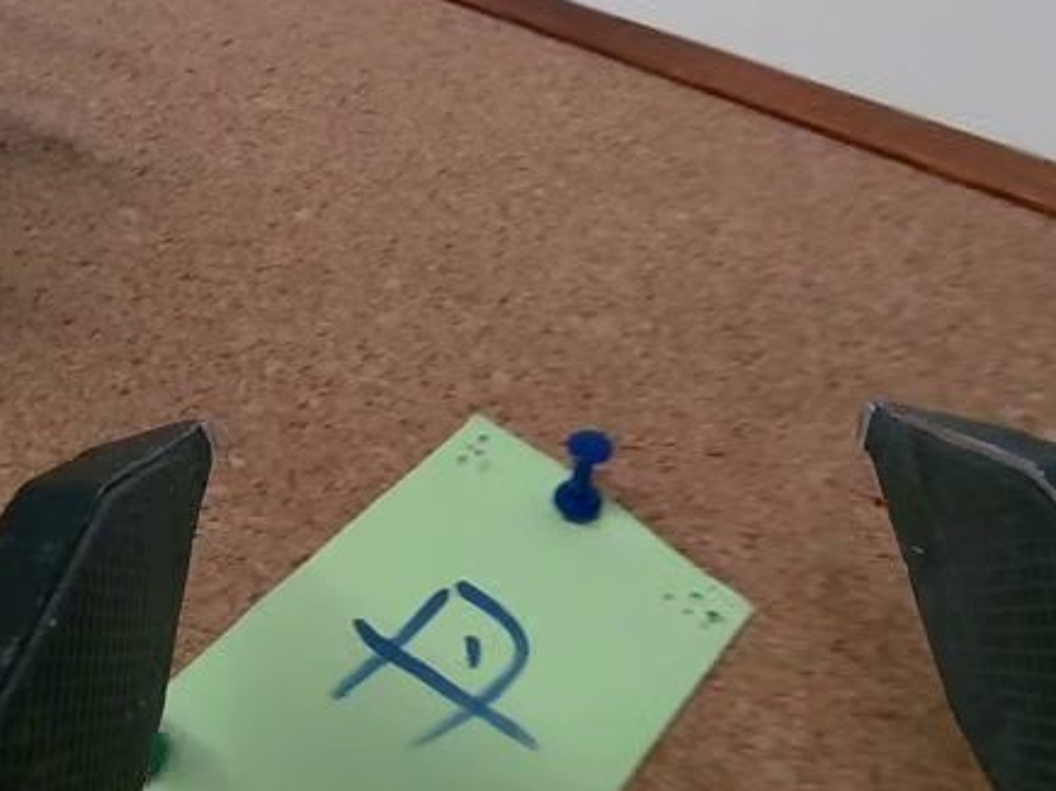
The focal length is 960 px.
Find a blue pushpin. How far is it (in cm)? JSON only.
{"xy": [576, 496], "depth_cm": 14.4}
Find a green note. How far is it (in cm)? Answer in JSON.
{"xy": [355, 780], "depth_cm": 11.8}
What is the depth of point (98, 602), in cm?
7.2
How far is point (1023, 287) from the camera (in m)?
0.184
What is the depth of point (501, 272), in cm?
18.5
